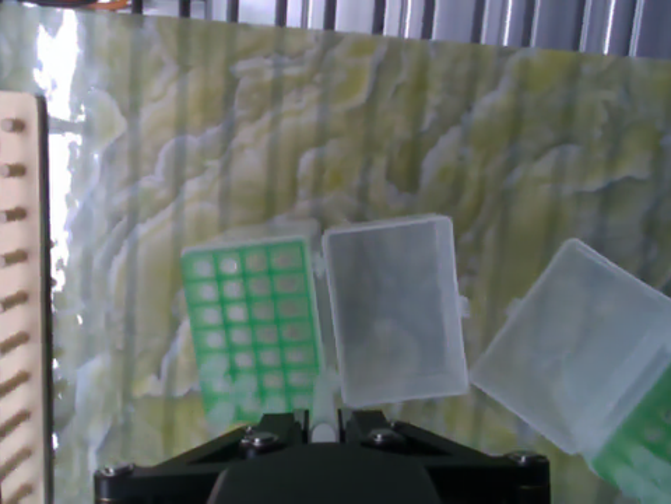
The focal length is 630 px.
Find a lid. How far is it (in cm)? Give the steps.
Location: (592, 324)
Edge pixels: (527, 421), (630, 274)
Size in pixels = √((630 − 527)² + (421 − 274)²) = 179 px
True size ≈ 15.2 cm
Depth = focal length × true size / size in pixels = 630 × 15.2 / 179 = 53.5 cm
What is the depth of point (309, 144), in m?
0.535
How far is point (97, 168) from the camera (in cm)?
55.0
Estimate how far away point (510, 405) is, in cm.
56.4
